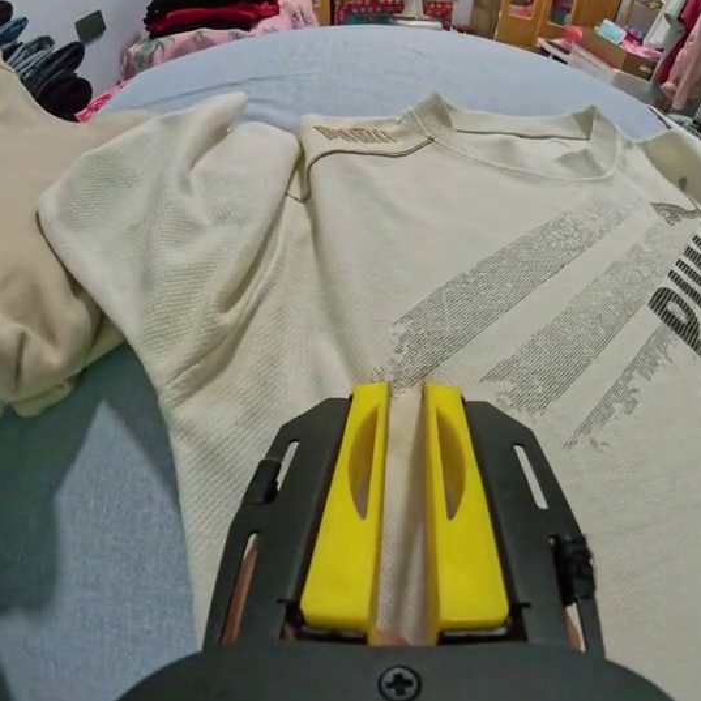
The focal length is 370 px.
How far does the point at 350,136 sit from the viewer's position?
0.306 metres

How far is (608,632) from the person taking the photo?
0.119 meters

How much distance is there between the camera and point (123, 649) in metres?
0.133

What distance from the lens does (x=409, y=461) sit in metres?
0.175

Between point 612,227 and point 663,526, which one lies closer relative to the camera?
point 663,526

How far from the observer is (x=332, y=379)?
20.0 cm

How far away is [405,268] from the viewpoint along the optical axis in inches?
9.50

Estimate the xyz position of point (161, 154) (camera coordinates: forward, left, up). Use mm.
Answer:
(219, 130, 134)

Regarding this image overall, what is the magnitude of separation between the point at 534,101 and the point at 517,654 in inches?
22.95

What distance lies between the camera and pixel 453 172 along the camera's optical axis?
30.1cm

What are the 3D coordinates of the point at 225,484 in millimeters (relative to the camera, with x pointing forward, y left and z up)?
(153, 57, -58)

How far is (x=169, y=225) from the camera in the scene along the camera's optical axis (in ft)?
0.633

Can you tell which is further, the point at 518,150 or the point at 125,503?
the point at 518,150

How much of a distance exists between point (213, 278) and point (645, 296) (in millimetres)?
297

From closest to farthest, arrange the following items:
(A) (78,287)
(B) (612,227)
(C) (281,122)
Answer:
(A) (78,287) → (B) (612,227) → (C) (281,122)

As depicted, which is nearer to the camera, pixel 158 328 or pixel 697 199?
pixel 158 328

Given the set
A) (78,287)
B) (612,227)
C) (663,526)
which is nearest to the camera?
(663,526)

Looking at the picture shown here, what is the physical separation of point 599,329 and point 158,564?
0.985ft

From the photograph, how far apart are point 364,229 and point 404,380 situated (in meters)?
0.120

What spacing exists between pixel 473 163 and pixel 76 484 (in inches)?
15.52

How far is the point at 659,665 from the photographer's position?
0.333 ft

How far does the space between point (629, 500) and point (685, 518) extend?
46mm

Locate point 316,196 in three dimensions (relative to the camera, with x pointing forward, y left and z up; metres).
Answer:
(0.266, 0.027, 0.115)
